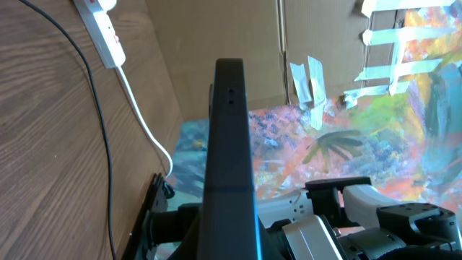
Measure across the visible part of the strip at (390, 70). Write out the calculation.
Real size ≈ 31.0 cm
Edge pixels: (359, 74), (438, 65)
Size in pixels = √((438 - 359)² + (74 - 65)²) = 80 px
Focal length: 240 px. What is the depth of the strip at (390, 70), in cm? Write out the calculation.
Distance = focal length · real size / size in pixels = 240 · 31.0 / 80 = 93.0 cm
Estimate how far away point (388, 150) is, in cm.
112.2
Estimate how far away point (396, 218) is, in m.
0.240
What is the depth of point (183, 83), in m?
0.907
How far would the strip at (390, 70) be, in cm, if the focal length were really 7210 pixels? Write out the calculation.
Distance = focal length · real size / size in pixels = 7210 · 31.0 / 80 = 2793.9 cm
